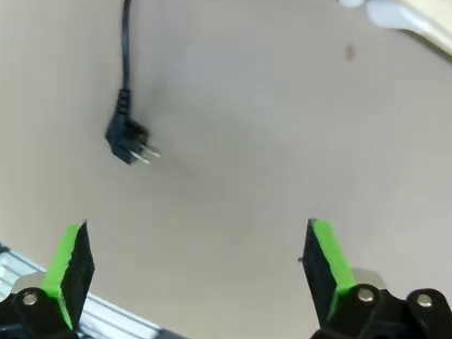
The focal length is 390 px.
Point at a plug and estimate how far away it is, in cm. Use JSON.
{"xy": [125, 135], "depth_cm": 36.1}
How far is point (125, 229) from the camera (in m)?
0.40
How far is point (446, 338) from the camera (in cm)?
7.0
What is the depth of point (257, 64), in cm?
37.2
